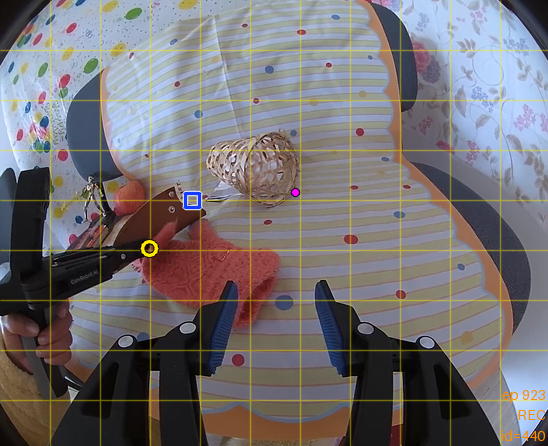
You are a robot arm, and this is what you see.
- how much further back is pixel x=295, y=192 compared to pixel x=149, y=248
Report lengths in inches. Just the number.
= 4.4
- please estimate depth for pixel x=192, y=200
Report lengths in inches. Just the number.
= 13.9
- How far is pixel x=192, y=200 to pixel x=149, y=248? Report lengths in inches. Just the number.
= 6.7
